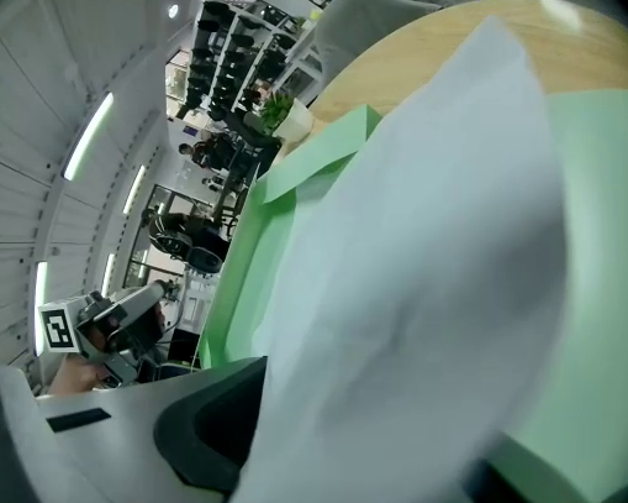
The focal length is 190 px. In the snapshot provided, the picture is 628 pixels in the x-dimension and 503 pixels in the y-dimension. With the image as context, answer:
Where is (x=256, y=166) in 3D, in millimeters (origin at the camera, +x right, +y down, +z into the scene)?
(-582, -904, 1813)

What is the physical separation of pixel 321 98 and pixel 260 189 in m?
0.225

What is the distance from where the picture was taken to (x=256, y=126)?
1.868 m

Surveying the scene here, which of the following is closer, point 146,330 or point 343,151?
point 343,151

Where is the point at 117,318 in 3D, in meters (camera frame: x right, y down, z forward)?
(-0.240, 0.081, 0.146)

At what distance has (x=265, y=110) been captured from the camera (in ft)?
0.848

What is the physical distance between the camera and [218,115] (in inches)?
57.25

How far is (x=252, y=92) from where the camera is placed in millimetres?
2104

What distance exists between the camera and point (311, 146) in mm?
171

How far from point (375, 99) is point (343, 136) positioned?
108mm

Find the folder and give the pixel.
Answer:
(617,256)

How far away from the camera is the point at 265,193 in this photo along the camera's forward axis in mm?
261

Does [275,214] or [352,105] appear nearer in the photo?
[352,105]

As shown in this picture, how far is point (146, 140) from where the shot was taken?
2.816 metres

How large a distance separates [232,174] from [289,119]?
7.371ft

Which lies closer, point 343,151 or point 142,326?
point 343,151

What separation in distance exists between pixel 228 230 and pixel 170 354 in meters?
3.290

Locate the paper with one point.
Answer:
[420, 268]

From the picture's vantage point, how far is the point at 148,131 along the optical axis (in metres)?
2.760
